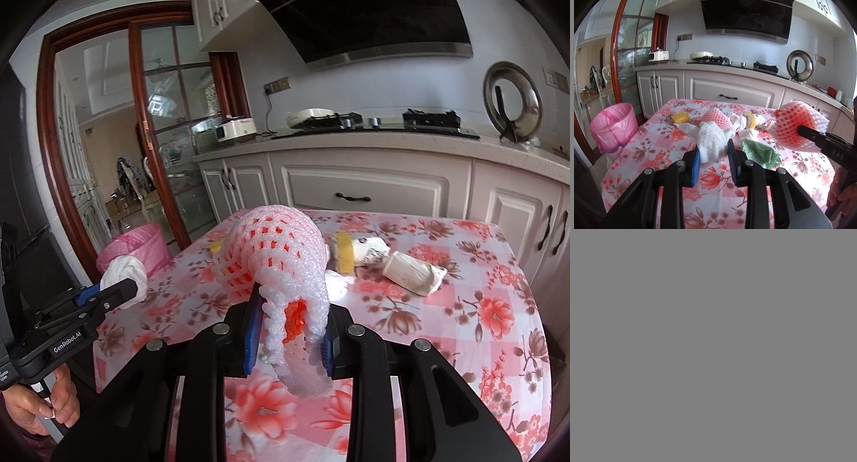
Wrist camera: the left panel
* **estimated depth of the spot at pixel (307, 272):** 9.2 cm
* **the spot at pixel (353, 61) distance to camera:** 81.7 cm
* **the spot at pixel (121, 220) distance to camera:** 361.7 cm
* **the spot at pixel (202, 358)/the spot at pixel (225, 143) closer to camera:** the spot at pixel (202, 358)
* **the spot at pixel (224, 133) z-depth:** 130.4 cm
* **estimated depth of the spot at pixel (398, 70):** 74.7 cm
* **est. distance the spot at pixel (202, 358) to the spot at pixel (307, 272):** 5.4 cm
